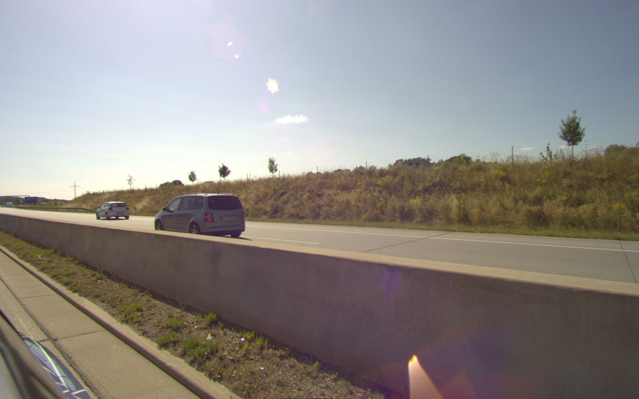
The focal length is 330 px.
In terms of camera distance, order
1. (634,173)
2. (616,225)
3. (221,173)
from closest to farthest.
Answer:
(616,225) → (634,173) → (221,173)

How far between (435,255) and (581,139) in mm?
21099

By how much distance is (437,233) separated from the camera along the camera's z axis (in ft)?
42.5

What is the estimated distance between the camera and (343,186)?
26100mm

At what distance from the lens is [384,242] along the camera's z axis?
33.7ft

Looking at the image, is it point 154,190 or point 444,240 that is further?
point 154,190

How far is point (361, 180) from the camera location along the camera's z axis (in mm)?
25283

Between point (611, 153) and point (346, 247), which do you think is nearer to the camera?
point (346, 247)

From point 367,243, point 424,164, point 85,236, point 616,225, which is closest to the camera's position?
point 85,236

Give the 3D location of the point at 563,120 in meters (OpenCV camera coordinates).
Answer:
(16.64, -5.08, 22.19)

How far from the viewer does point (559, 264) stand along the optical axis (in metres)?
6.56

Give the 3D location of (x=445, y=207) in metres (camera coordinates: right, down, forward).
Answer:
(7.32, 0.49, 18.60)

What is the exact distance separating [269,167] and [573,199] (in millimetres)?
32510

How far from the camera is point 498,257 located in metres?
7.32

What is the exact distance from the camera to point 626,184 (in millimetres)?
14813

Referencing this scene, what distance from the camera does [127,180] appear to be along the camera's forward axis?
76480mm

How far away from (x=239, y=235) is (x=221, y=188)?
31.6 meters

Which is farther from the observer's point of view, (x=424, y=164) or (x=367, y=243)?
(x=424, y=164)

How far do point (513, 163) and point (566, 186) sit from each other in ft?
12.1

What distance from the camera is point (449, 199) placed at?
1925 centimetres

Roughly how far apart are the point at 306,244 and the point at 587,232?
32.4ft

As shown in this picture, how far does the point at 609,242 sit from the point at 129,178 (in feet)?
276

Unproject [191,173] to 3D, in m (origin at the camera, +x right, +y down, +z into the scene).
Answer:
(-20.68, -4.16, 55.93)
